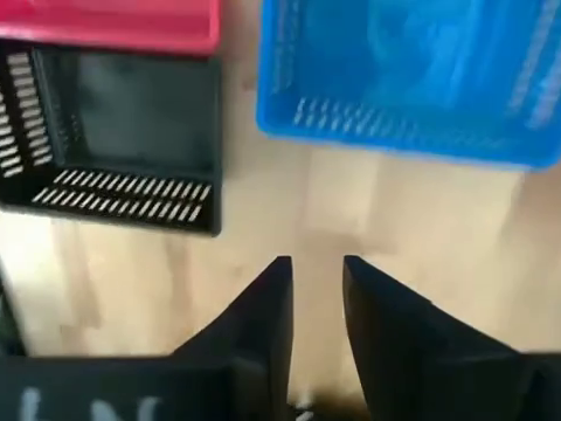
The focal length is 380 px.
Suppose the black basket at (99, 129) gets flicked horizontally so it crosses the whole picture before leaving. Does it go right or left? Right
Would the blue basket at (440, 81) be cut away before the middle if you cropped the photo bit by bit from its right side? Yes
